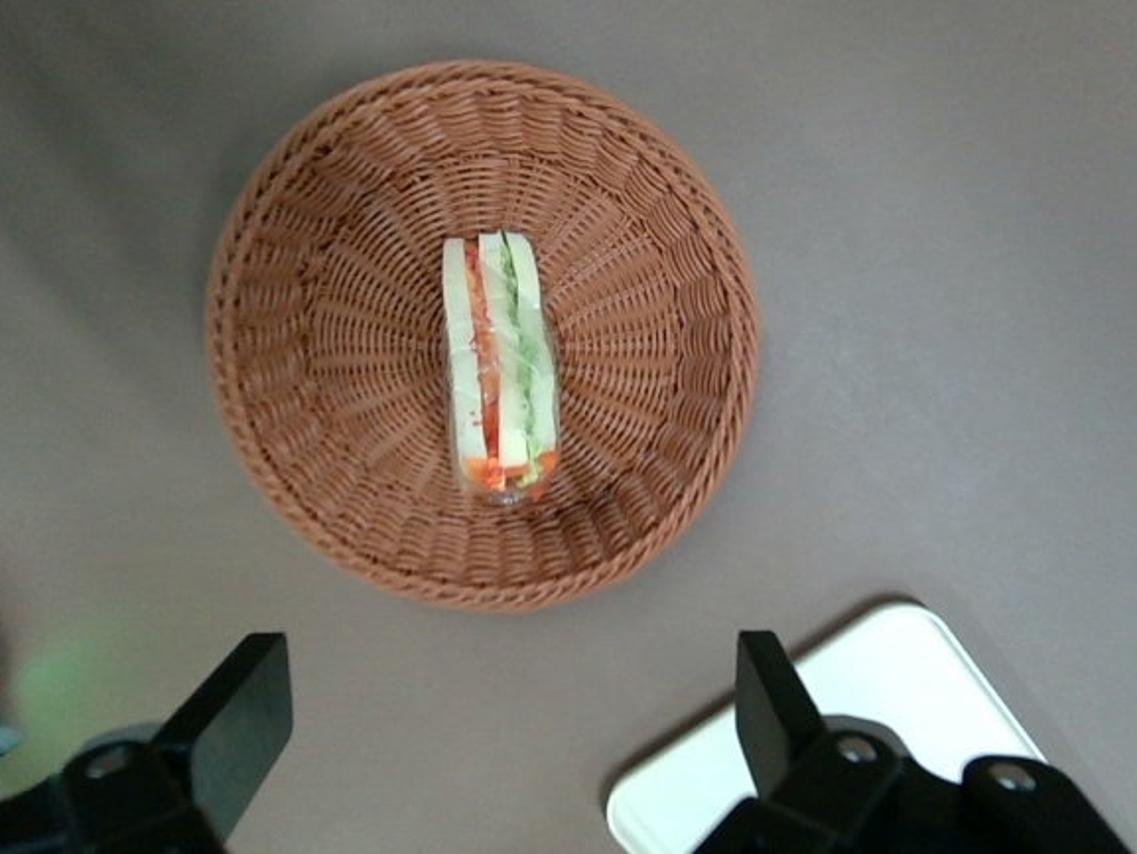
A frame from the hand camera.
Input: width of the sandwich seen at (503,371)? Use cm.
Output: ~4.8 centimeters
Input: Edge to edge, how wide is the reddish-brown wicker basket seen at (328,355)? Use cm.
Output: ~29.0 centimeters
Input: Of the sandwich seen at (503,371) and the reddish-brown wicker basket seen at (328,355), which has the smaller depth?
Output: the sandwich
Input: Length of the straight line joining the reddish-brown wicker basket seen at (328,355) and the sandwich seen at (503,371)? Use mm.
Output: ~146 millimeters
